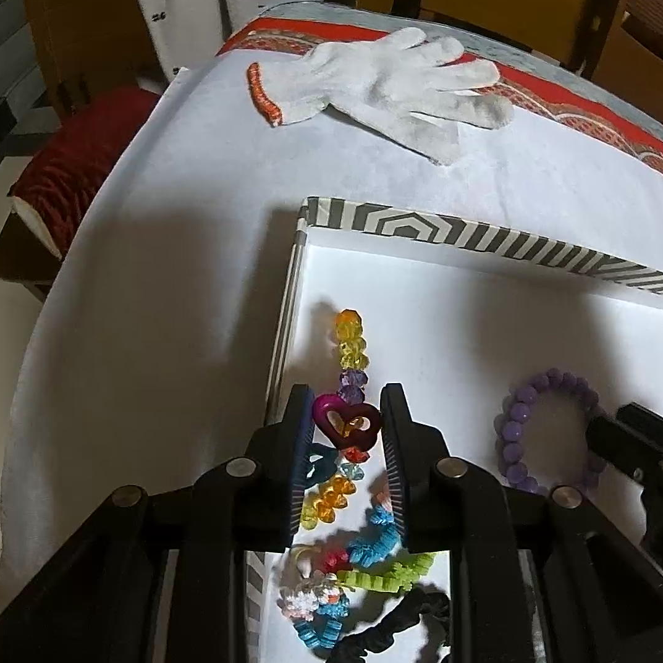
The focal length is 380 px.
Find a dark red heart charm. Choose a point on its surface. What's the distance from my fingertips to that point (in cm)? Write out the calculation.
Where the fingertips would meet: pixel (349, 397), depth ≈ 13.1 cm
Dark red heart charm: pixel (330, 403), depth ≈ 12.4 cm
Ahead = object depth - fingertip depth = 12.4 - 13.1 = -0.7 cm
Right of the fingertips ≈ -0.6 cm
Down from the fingertips ≈ 0.0 cm
Total distance = √(ahead² + right² + down²) = √((-0.7)² + (-0.6)² + 0.0²) = 0.9 cm
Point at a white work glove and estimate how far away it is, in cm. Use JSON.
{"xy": [392, 76], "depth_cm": 23.1}
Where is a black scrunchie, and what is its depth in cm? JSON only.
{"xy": [409, 609], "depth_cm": 10.7}
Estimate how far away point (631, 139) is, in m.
0.283
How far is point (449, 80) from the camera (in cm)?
24.4
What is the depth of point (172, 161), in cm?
19.0
